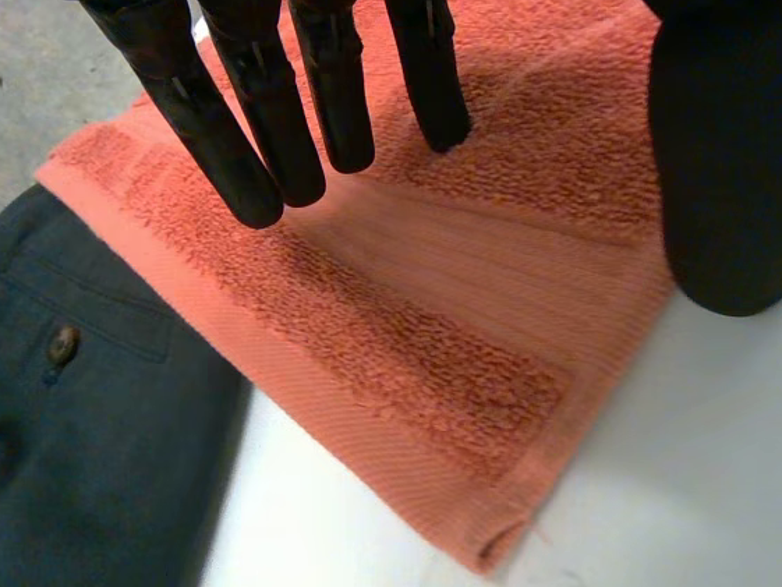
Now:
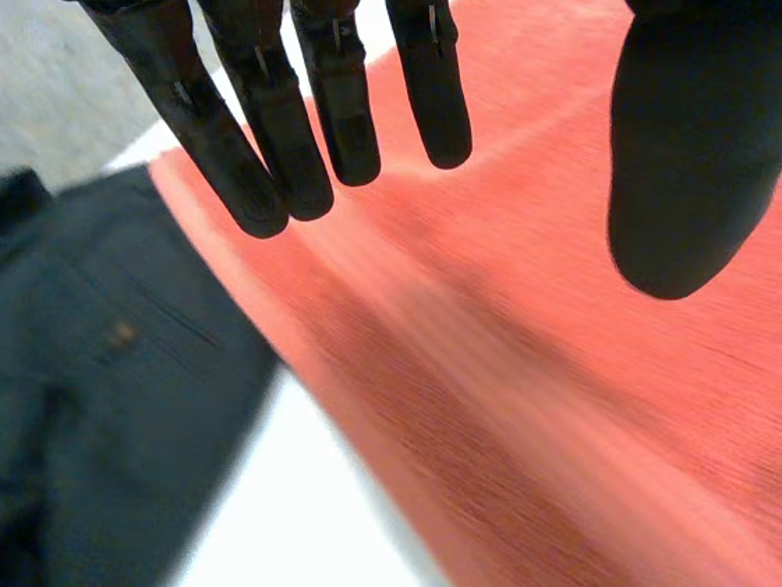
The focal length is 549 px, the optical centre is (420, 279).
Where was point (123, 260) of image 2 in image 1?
[57, 257]
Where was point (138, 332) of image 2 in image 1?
[80, 332]
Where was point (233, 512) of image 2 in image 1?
[218, 531]
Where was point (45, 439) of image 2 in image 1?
out of view
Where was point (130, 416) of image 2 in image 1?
[79, 437]
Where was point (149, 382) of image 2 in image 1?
[98, 388]
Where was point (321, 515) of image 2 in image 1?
[338, 503]
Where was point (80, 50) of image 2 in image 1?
[18, 84]
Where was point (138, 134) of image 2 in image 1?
hidden
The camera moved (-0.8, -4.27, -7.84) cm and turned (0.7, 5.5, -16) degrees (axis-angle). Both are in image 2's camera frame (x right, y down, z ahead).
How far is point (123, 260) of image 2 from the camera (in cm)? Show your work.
Same point in image 1: (57, 257)
Lens distortion: small
Corrected for the turn = (57, 257) rotated by (-0.7, -5.5, 16) degrees = (-2, 149)
Parallax in x = -2 - 123 = -125 px
Pixels from centre = -2 - 420 = -422 px
Depth = (focal length × move right - pixels from centre × move ahead) / parallax = (549 × (-0.8) - (-422) × (-7.84)) / (-125) = (-439.2 - 3308.48) / (-125) = -3747.68 / (-125) = 30.0 cm
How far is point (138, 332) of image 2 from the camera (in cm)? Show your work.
Same point in image 1: (80, 332)
Lens distortion: small
Corrected for the turn = (80, 332) rotated by (-0.7, -5.5, 16) degrees = (0, 232)
Parallax in x = 0 - 138 = -138 px
Pixels from centre = 0 - 420 = -420 px
Depth = (focal length × move right - pixels from centre × move ahead) / parallax = (549 × (-0.8) - (-420) × (-7.84)) / (-138) = (-439.2 - 3292.8) / (-138) = -3732 / (-138) = 27.0 cm
